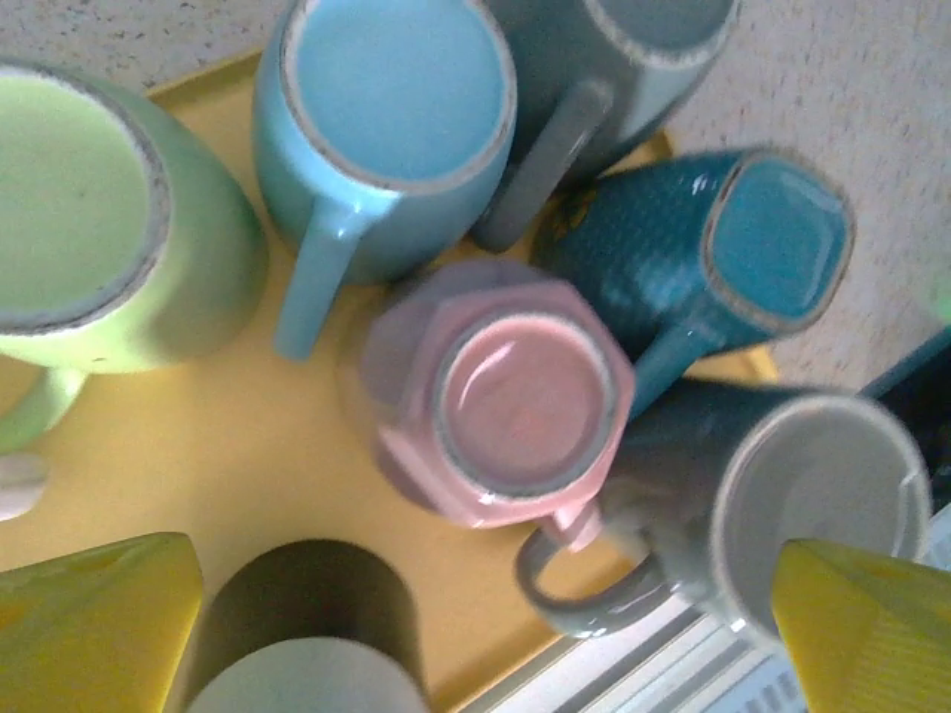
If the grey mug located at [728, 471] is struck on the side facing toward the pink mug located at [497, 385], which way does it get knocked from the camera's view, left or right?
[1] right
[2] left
[1] right
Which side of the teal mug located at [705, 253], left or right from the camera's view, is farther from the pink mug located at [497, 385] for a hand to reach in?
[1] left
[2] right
[2] right
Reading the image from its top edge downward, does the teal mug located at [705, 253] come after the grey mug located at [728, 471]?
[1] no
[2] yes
[1] no
